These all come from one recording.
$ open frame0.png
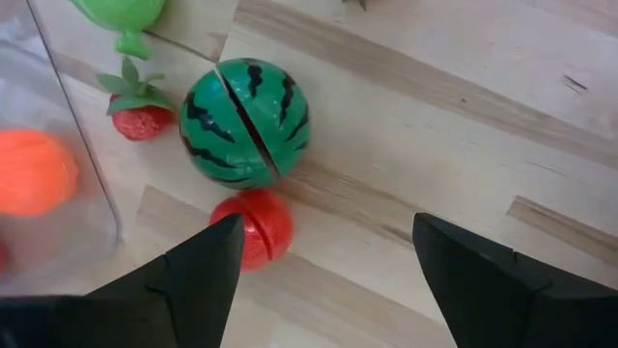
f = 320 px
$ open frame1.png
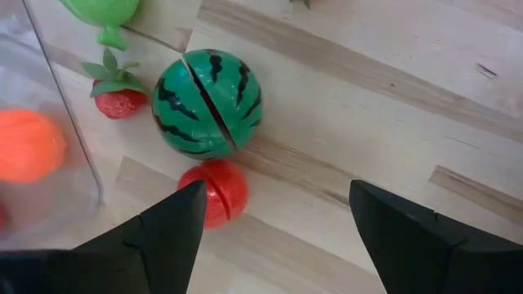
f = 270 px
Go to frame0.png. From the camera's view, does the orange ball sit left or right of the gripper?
Left

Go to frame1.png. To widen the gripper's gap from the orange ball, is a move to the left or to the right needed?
Right

